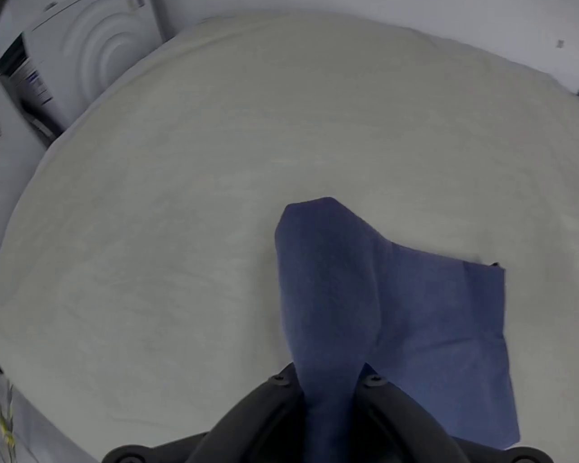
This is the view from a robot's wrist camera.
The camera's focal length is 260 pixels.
i need the depth for point [379, 65]
0.432 meters, roughly.
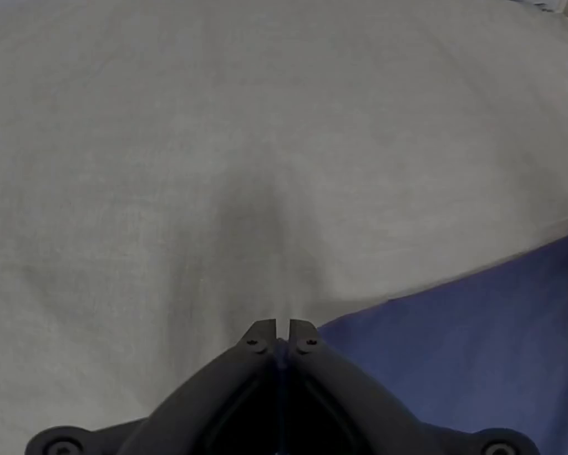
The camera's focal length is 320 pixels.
i need the depth for point [161, 98]
0.282 meters, roughly.
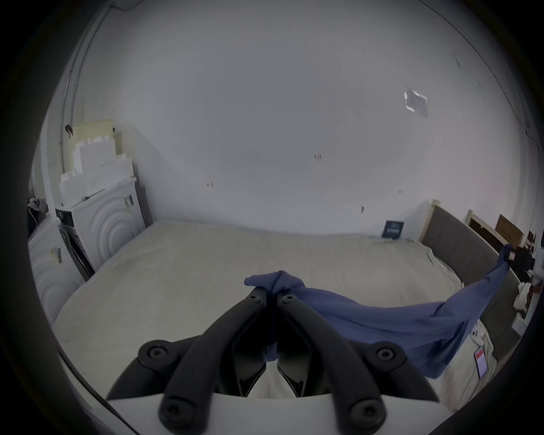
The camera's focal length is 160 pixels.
i need the depth for point [263, 191]
0.954 meters, roughly.
